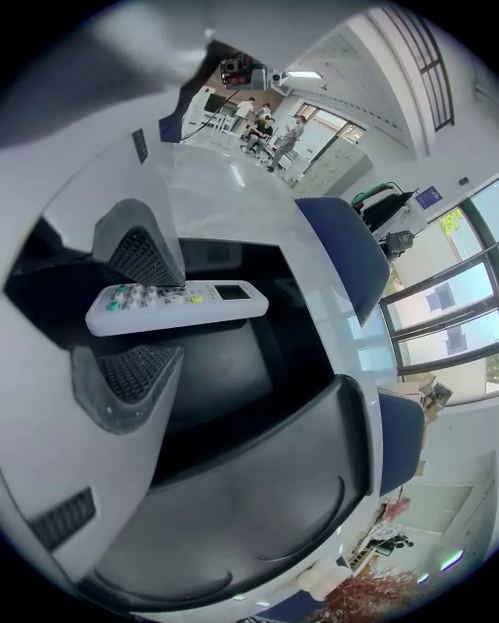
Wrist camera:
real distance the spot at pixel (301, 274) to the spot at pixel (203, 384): 7.9 inches
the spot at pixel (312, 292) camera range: 8.7 inches
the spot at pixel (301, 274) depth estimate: 8.8 inches
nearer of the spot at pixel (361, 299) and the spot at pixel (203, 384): the spot at pixel (203, 384)
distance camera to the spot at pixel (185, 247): 3.8 inches
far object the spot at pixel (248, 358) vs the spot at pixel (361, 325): the spot at pixel (361, 325)
